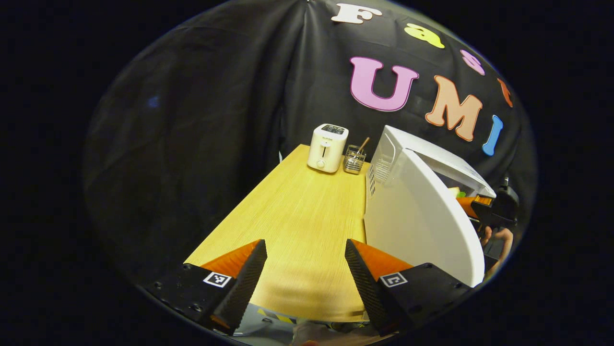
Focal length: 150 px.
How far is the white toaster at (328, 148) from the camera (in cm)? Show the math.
Physical size: about 12.1 cm
Edge pixels: (310, 143), (342, 152)
Size in pixels = sqrt((342 - 310)^2 + (152 - 143)^2) = 33 px
Depth = focal length * physical size / size in pixels = 150 * 12.1 / 33 = 55.0 cm
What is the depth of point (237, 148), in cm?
51.4
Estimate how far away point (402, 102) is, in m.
0.538
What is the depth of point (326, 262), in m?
0.271
